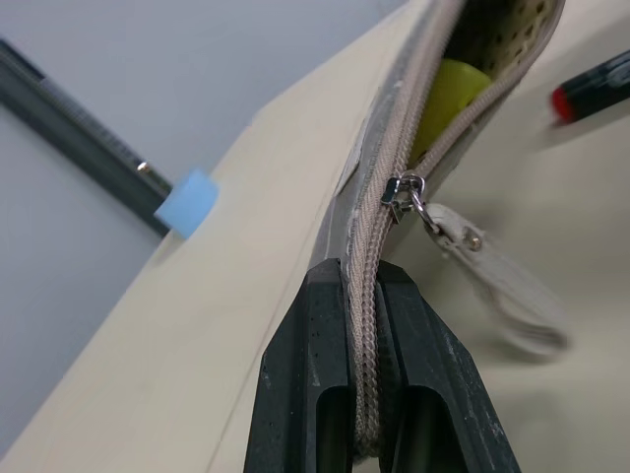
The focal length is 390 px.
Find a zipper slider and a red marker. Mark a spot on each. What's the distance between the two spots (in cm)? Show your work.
Zipper slider: at (401, 190), depth ~ 8.3 cm
Red marker: at (591, 87), depth ~ 18.9 cm
Difference in the image plane ~ 13.4 cm
Depth difference = 18.9 - 8.3 = 10.6 cm
Distance = sqrt(difference in the image plane**2 + depth difference**2) = sqrt(13.4**2 + 10.6**2) = 17.1 cm
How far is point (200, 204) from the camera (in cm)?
58.3
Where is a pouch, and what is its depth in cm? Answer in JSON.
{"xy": [369, 226], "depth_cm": 8.0}
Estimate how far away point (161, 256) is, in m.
0.61
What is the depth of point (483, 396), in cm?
6.1
